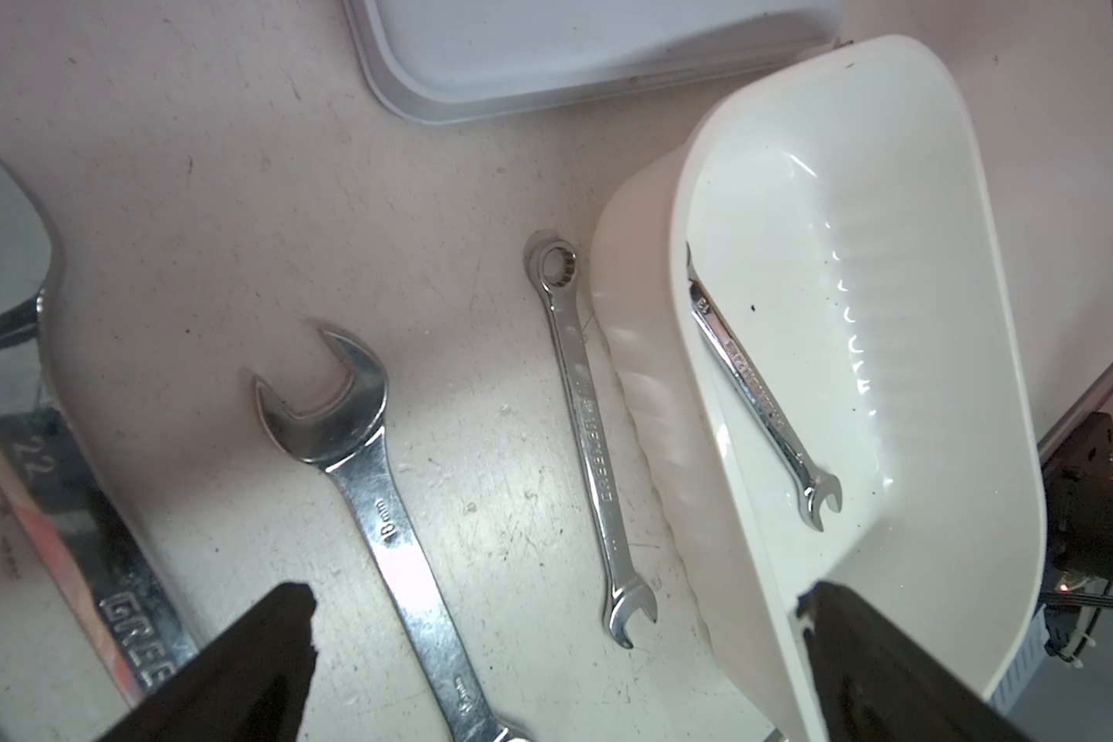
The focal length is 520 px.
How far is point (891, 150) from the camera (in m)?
0.22
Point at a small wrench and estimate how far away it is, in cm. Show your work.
Location: (632, 594)
Edge pixels: (548, 239), (630, 615)
Span in pixels = sqrt((630 - 548)**2 + (615 - 239)**2) = 385 px
Actual span ~ 13.9 cm
Depth = focal length * actual span / span in pixels = 520 * 13.9 / 385 = 18.8 cm
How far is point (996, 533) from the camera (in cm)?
24.1
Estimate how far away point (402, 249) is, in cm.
16.5
